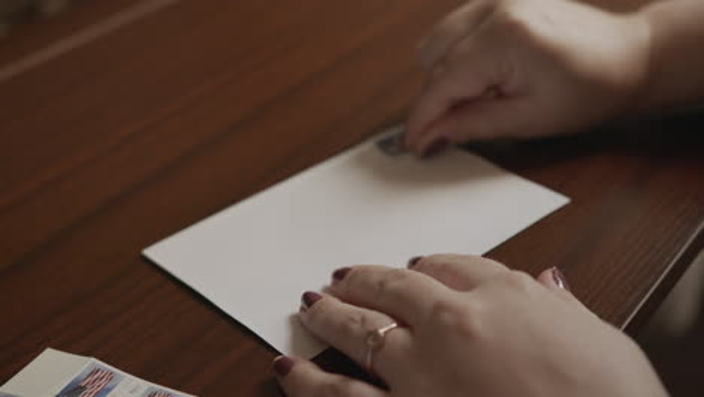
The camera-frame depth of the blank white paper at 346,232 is 24.4 inches.
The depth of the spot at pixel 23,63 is 32.2 inches.
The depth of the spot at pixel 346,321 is 21.4 inches.
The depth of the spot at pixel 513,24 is 25.8 inches.
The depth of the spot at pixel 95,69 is 31.4 inches.
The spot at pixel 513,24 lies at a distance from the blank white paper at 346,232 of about 5.7 inches.
